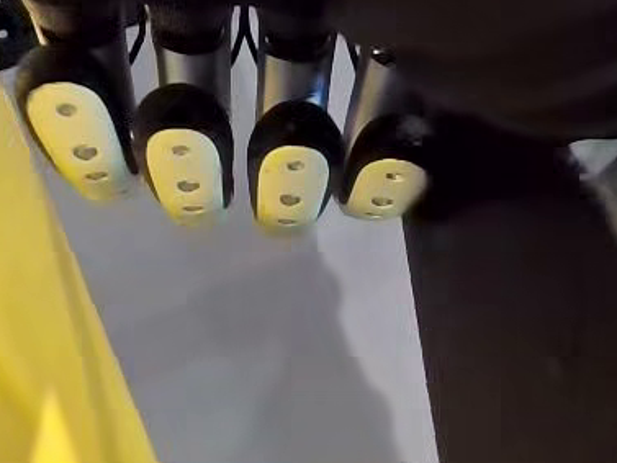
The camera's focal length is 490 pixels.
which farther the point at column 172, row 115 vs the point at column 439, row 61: The point at column 172, row 115
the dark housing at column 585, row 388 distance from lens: 0.09 meters
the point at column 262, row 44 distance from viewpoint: 0.11 meters
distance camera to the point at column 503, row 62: 0.07 meters
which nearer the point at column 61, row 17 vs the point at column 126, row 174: The point at column 61, row 17
